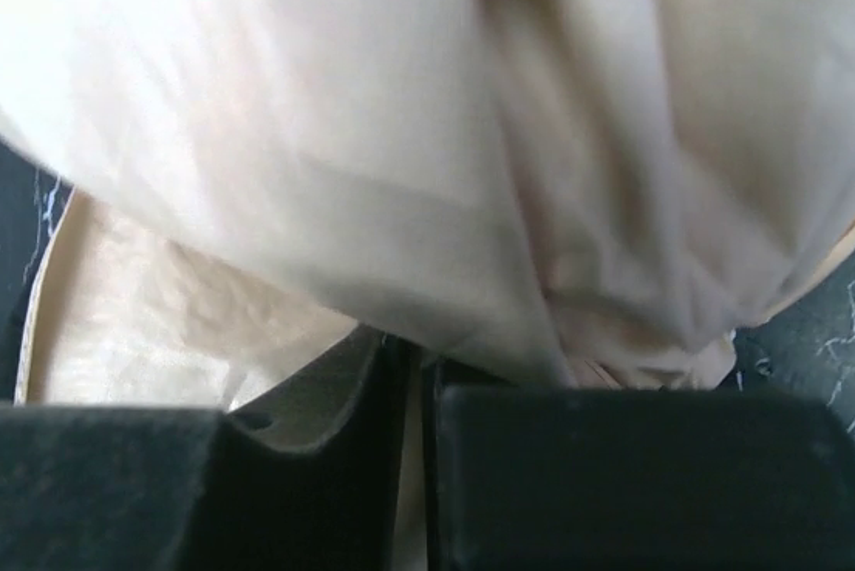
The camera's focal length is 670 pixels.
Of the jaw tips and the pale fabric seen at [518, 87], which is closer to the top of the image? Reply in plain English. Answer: The pale fabric seen at [518, 87] is nearer the top of the image than the jaw tips.
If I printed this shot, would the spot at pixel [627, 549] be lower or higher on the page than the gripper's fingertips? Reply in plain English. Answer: In the shot, the spot at pixel [627, 549] appears lower than the gripper's fingertips.
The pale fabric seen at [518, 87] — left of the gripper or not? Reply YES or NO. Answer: NO
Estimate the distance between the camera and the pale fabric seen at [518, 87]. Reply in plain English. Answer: I'd say 0.097 m.
